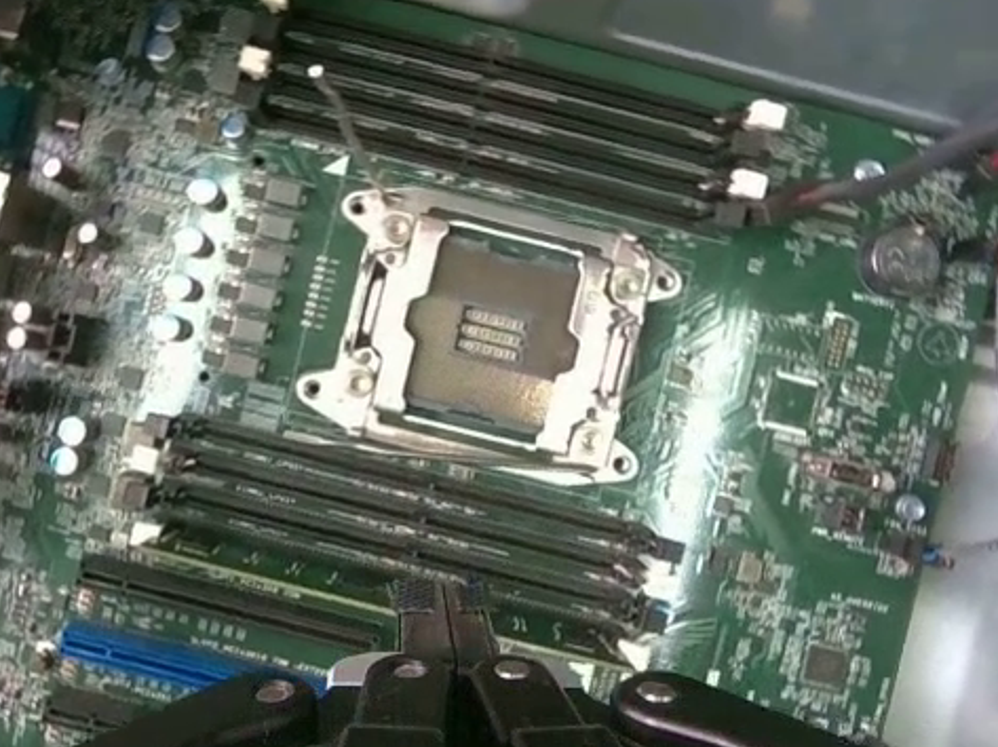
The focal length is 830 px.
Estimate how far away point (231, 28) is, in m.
0.248
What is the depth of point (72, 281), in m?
0.250
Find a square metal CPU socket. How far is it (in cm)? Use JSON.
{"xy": [494, 319], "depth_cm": 24.8}
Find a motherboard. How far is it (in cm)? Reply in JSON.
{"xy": [391, 288], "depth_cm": 24.4}
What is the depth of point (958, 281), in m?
0.249
